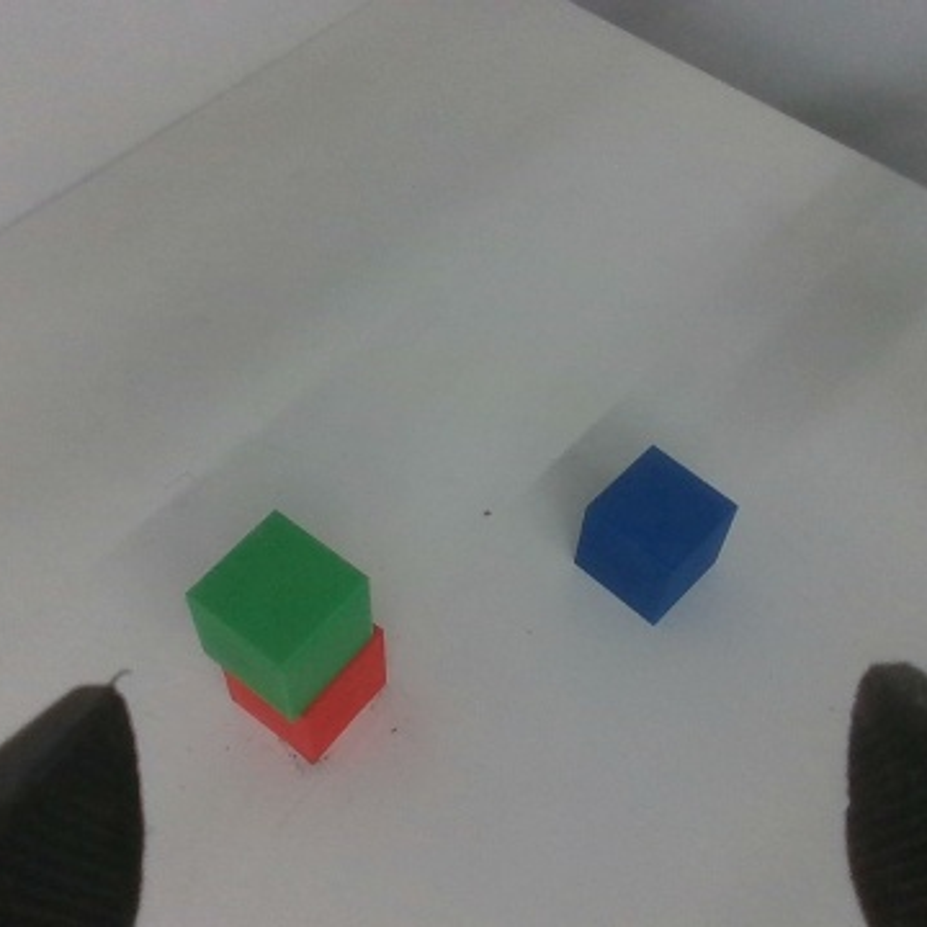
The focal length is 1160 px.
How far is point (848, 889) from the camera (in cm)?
48.0
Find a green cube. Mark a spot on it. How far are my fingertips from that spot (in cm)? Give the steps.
Where the fingertips would meet: pixel (502, 749), depth ≈ 11.9 cm
Green cube: pixel (279, 603), depth ≈ 43.9 cm
Ahead = object depth - fingertip depth = 43.9 - 11.9 = 32.0 cm
Right of the fingertips ≈ -7.4 cm
Down from the fingertips ≈ 2.2 cm
Total distance = √(ahead² + right² + down²) = √(32.0² + (-7.4)² + 2.2²) = 32.9 cm
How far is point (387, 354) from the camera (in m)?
0.645
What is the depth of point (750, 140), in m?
0.747
